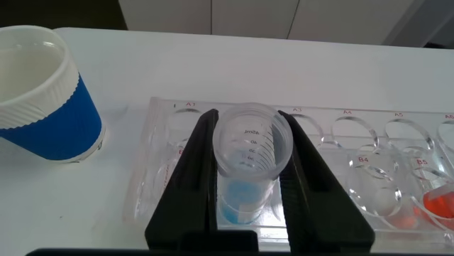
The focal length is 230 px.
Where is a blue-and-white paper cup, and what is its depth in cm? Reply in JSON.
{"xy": [51, 123], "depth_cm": 15.6}
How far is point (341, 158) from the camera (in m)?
0.214
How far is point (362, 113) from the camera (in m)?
0.244
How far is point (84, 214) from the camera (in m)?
0.182
